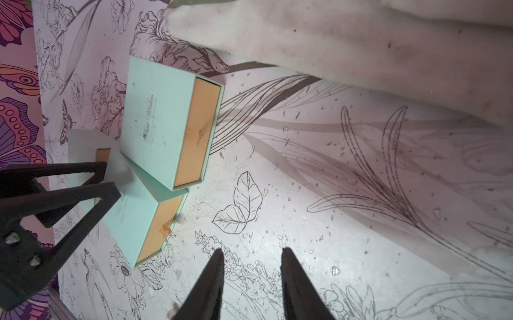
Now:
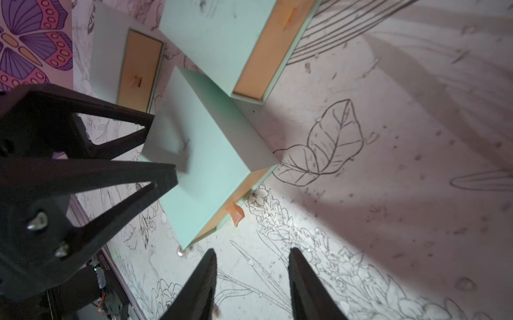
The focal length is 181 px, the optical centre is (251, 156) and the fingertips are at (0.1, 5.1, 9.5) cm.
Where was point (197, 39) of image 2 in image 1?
[145, 157]
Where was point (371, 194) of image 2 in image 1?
[276, 228]
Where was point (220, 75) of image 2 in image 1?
[163, 180]
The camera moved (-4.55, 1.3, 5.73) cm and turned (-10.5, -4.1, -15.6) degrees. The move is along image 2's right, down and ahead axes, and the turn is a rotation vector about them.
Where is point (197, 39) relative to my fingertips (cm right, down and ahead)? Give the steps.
Same point in image 1: (145, 157)
Lens distortion: small, but non-square pixels can throw off triangulation
Depth by eye ~ 11.2 cm
Right of the camera ~ -3.4 cm
Down from the camera ~ -6.8 cm
From the fingertips = (right, down, depth) - fingertips = (-3.4, -6.8, 11.2) - (0.1, 5.1, 9.5) = (-3.5, -11.9, 1.7) cm
Between the fingers? no
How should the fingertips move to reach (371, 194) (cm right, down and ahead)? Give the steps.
Same point in image 1: (276, 228)
Lens distortion: small
Without the rotation = (276, 228) rotated by (10.5, 4.1, 15.6) degrees = (272, 198)
Disparity in x = 272 - 371 = -99 px
Pixels from centre = 272 - 251 = 21 px
Depth = (focal length * move right - pixels from centre * move ahead) / disparity = (181 * (-4.55) - 21 * 5.73) / (-99) = (-823.55 - 120.33) / (-99) = -943.88 / (-99) = 9.5 cm
Right of the camera = (x - centre x) * depth / focal length = (371 - 251) * 9.5 / 181 = 6.3 cm
Down from the camera = (y - centre y) * depth / focal length = (194 - 156) * 9.5 / 181 = 2.0 cm
From the fingertips = (right, down, depth) - fingertips = (6.3, 2.0, 9.5) - (0.1, 5.1, 9.5) = (6.2, -3.1, 0.0) cm
Between the fingers? no
